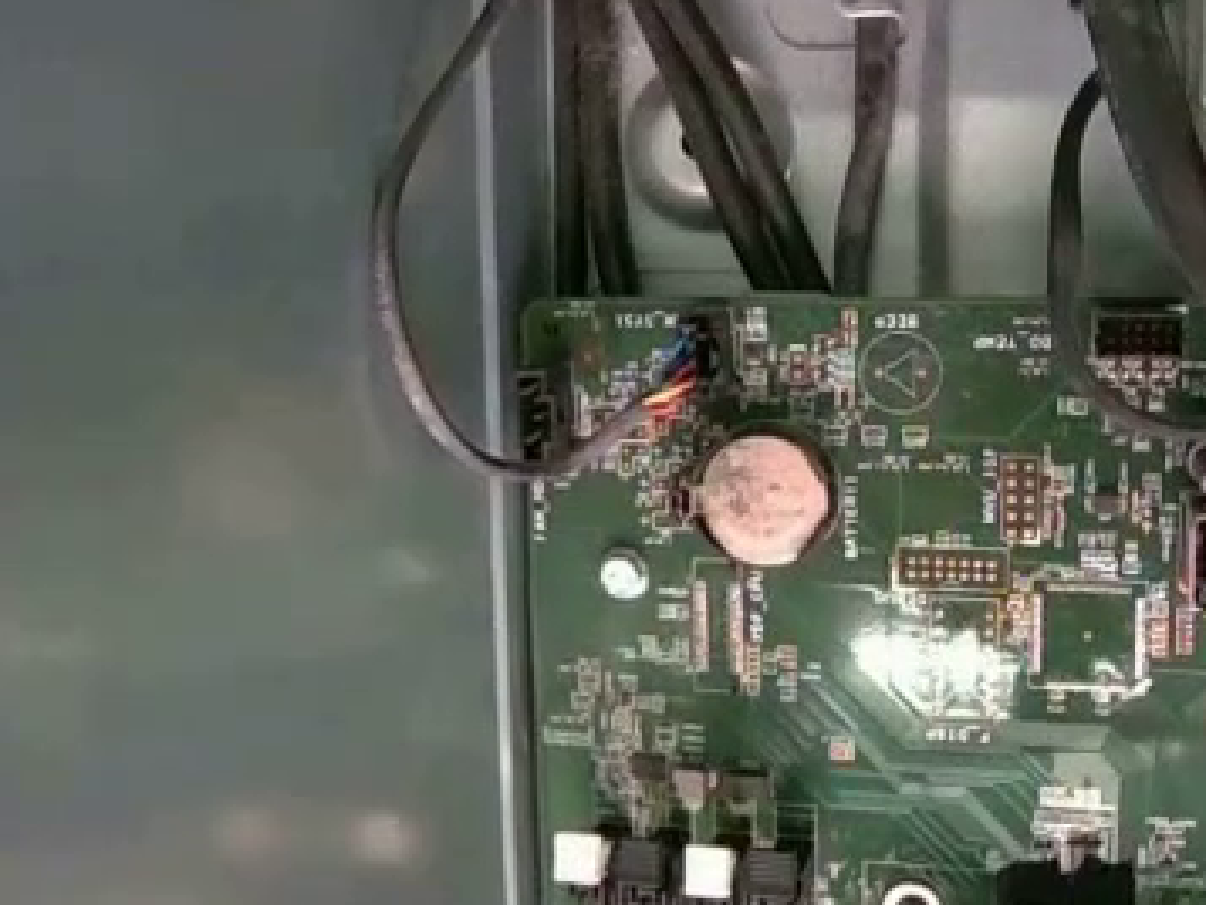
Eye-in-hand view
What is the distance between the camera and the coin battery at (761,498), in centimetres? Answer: 19.9
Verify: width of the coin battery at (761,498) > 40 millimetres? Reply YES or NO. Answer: NO
